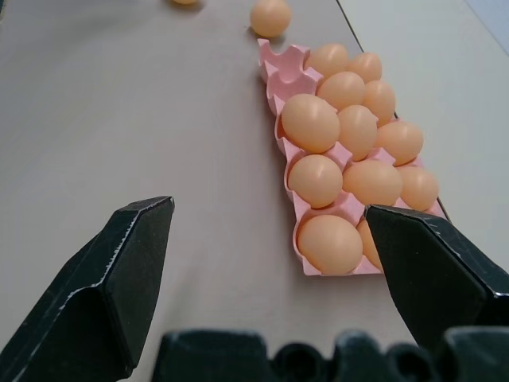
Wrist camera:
Please work out how wide the egg at (329, 242) is.
a: 7.5 centimetres
b: 13.5 centimetres
c: 4.2 centimetres
c

how far away is the egg at (329, 242) from the camera in this shot
a: 19.9 centimetres
b: 12.6 centimetres
a

